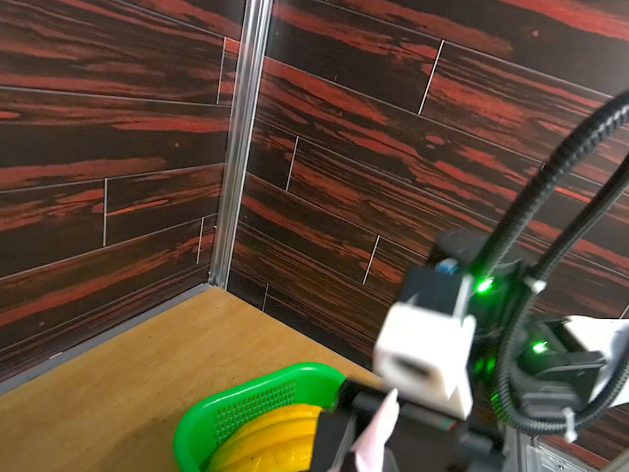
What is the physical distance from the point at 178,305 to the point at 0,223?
34.6cm

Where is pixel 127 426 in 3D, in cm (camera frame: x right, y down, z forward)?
(-26.1, 25.6, 53.6)

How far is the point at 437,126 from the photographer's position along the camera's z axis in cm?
62.3

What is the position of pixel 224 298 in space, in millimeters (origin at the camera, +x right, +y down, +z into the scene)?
(-199, 138, 857)

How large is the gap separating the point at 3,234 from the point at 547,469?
36.54 inches

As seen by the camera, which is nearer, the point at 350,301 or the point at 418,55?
the point at 418,55

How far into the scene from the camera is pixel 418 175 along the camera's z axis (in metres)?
0.654

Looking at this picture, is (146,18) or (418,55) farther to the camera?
(418,55)

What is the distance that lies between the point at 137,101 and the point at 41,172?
0.530 feet

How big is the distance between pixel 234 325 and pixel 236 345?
5.8cm

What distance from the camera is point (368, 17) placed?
64.8cm

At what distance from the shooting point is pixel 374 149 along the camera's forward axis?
2.252ft

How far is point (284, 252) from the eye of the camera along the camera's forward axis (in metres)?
0.842

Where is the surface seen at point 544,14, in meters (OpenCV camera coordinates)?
(0.345, -0.309, 0.519)

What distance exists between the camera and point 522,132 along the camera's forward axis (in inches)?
22.11

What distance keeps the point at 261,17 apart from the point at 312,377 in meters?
0.624

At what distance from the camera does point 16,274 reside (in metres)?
0.542

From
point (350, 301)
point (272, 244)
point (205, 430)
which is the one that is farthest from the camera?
point (272, 244)

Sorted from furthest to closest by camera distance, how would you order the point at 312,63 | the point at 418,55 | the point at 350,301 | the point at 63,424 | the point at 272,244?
the point at 272,244
the point at 350,301
the point at 312,63
the point at 418,55
the point at 63,424

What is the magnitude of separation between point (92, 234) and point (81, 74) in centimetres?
21.7

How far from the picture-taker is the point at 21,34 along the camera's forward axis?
458mm

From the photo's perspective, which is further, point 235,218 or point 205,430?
point 235,218

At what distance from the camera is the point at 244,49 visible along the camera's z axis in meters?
0.748
